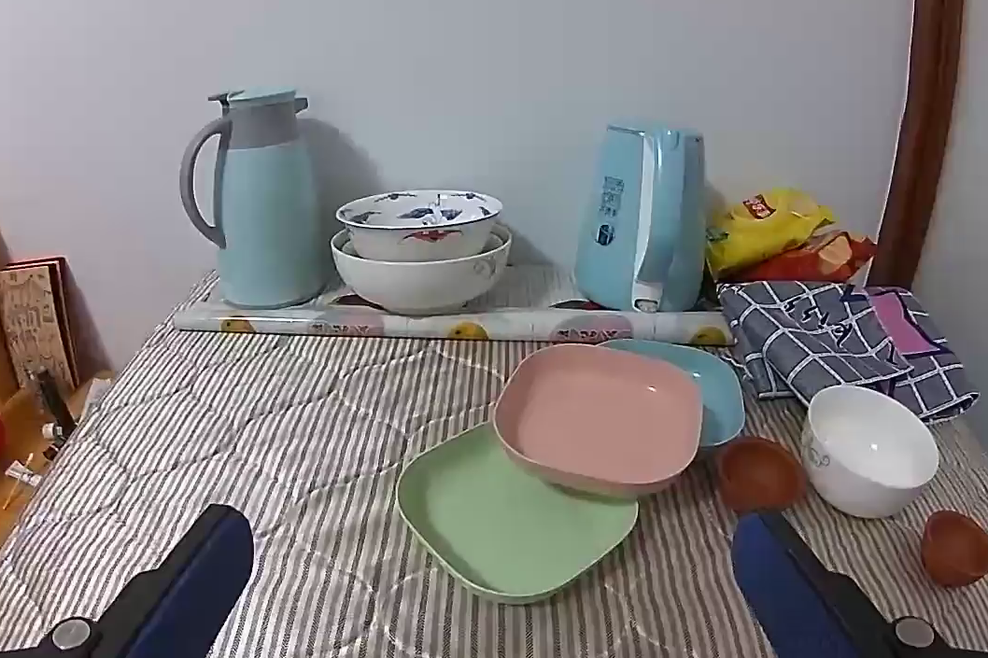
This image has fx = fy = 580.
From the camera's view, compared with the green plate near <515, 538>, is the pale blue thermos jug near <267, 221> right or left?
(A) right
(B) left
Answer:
(B)
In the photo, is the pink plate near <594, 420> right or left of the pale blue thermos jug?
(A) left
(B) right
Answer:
(B)
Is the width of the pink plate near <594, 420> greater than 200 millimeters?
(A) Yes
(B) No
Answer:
(B)
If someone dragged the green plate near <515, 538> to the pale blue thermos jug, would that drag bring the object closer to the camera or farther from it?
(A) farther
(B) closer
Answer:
(A)
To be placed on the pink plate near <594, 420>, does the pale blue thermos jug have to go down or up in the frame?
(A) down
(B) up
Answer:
(A)
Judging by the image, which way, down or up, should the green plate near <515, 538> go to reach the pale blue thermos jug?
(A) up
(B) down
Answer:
(A)
